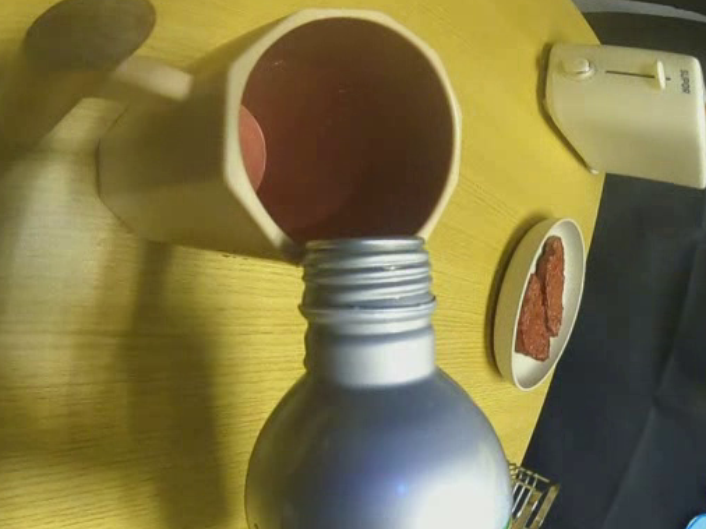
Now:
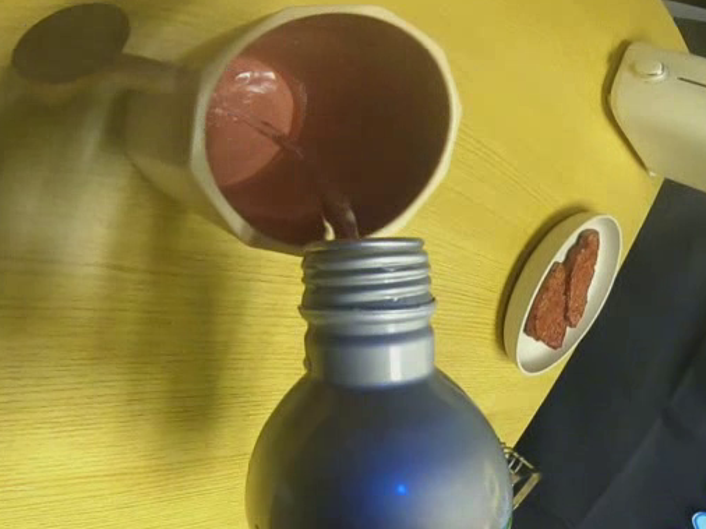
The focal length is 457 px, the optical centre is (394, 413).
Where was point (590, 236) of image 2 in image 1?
[555, 243]
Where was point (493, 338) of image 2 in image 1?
[486, 361]
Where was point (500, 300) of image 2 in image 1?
[486, 321]
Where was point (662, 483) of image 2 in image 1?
[671, 469]
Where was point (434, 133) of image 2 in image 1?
[442, 132]
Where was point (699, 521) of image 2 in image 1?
out of view
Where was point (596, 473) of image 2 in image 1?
[606, 475]
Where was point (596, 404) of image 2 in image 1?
[589, 407]
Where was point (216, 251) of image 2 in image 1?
[209, 305]
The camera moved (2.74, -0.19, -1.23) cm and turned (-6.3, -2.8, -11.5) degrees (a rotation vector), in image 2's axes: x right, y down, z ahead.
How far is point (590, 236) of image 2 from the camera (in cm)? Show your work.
In image 1: (555, 243)
Lens distortion: too large to triangulate
Depth by eye ≈ 39.7 cm
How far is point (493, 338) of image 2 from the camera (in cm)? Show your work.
In image 1: (486, 361)
Lens distortion: too large to triangulate
Depth by eye ≈ 42.8 cm
